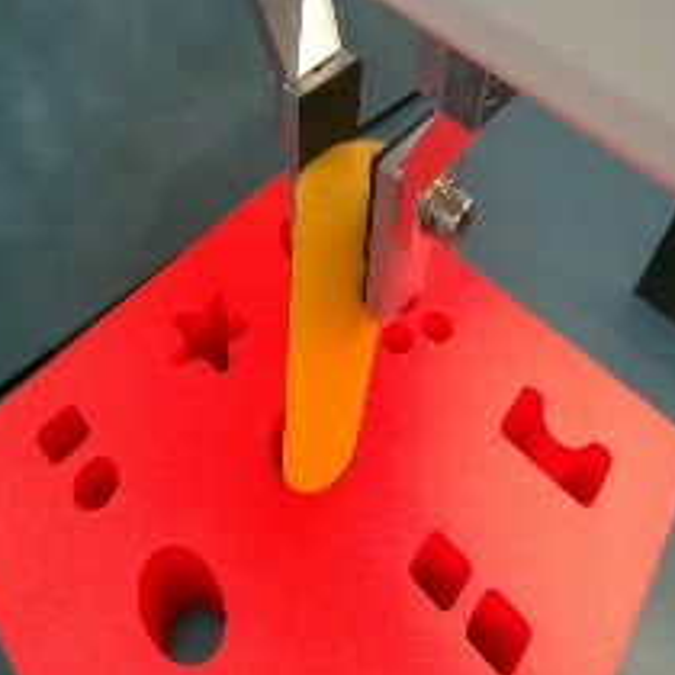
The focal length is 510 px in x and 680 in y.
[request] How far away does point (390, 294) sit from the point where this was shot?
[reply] about 12.8 cm
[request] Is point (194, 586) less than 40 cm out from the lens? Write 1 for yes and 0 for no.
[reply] 1
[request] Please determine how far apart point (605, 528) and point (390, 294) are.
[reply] about 13.0 cm
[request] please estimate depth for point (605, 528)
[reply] about 19.5 cm
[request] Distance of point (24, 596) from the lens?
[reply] about 17.3 cm
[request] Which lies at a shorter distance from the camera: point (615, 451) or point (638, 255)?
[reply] point (615, 451)
